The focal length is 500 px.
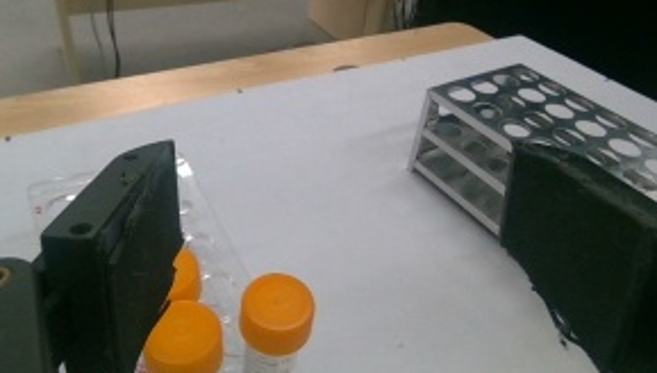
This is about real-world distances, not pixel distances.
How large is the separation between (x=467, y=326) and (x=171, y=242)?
0.23m

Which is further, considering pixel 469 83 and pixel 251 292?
pixel 469 83

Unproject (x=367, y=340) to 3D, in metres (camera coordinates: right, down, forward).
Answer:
(0.020, 0.083, 0.274)

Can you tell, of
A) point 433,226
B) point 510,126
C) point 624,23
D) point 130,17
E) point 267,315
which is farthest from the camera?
point 130,17

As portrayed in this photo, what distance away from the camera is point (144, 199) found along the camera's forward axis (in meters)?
0.08

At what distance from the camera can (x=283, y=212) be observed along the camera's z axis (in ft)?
1.12

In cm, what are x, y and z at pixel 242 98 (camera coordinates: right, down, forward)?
(-8.0, -8.1, 44.8)

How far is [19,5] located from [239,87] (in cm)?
236.5

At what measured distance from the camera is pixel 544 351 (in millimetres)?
284

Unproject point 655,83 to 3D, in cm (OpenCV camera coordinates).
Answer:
(64.1, -20.4, 100.7)

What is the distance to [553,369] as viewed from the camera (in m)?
0.28

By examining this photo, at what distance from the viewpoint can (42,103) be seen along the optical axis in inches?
17.34

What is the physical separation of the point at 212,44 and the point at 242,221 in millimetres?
1853

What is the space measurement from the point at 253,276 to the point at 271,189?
3.17 inches

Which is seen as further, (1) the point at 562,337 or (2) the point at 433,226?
(2) the point at 433,226

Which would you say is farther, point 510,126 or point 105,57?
point 105,57

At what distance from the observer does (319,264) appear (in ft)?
1.02

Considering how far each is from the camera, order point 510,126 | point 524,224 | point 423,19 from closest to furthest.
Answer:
point 524,224 < point 510,126 < point 423,19

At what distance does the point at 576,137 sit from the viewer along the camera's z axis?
31.8 cm

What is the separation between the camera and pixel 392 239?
335mm

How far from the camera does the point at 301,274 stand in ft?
0.99

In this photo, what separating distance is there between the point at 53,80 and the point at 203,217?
72.23 inches

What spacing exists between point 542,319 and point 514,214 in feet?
0.75
